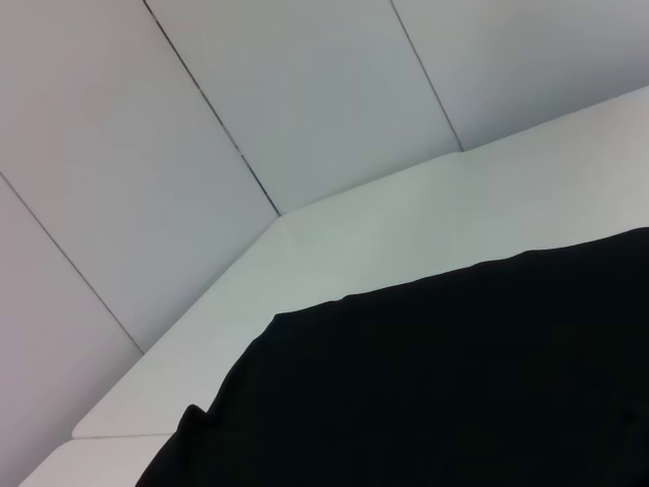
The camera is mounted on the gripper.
| true distance the point at (92, 93) to the table at (406, 222) | 54 centimeters. |
| the table at (406, 222) distance from lens | 84 centimeters. |
| less depth (the point at (137, 312) vs the point at (489, 197)) | The point at (489, 197). |
| the point at (242, 249) z-depth | 115 centimeters. |
